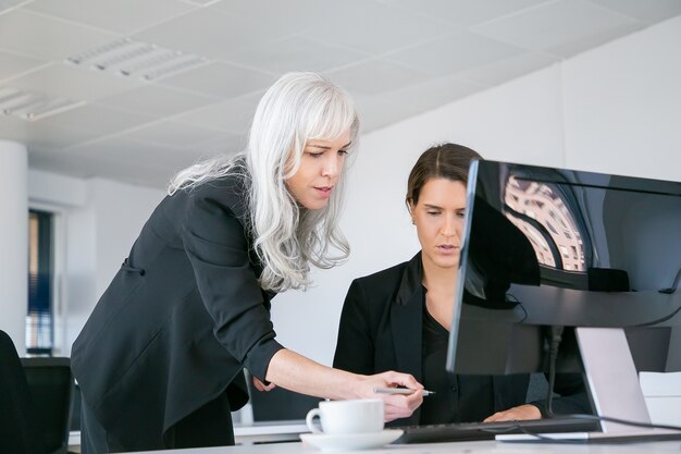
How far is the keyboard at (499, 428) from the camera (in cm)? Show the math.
Endpoints: (401, 436), (600, 423)
Actual size ≈ 29.6 cm
Size in the image = √((600 - 401)² + (436 - 423)²) = 199 px
Focal length ≈ 1000 px
Depth = focal length × actual size / size in the image = 1000 × 29.6 / 199 = 148.7 cm
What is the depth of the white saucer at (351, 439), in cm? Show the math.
Endpoints: (300, 440), (402, 434)
Actual size ≈ 13.1 cm
Size in the image = √((402 - 300)² + (440 - 434)²) = 102 px
Depth = focal length × actual size / size in the image = 1000 × 13.1 / 102 = 128.4 cm
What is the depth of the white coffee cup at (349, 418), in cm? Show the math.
Endpoints: (305, 419), (384, 415)
Actual size ≈ 10.2 cm
Size in the image = √((384 - 305)² + (419 - 415)²) = 79 px
Depth = focal length × actual size / size in the image = 1000 × 10.2 / 79 = 129.1 cm
